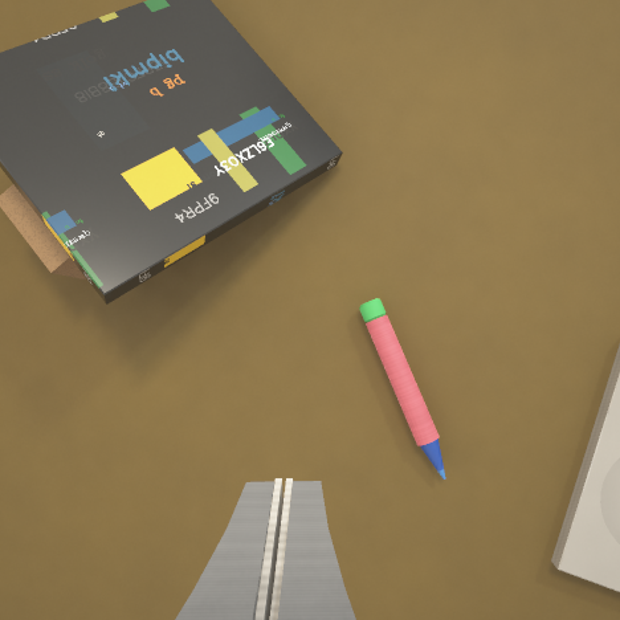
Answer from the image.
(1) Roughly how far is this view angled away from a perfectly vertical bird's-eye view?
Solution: 8 deg
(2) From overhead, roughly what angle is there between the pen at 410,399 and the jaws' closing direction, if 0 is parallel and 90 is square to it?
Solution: 68 deg
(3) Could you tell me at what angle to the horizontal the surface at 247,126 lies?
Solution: 27 deg
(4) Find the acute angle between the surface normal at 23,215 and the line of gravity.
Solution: 0 deg
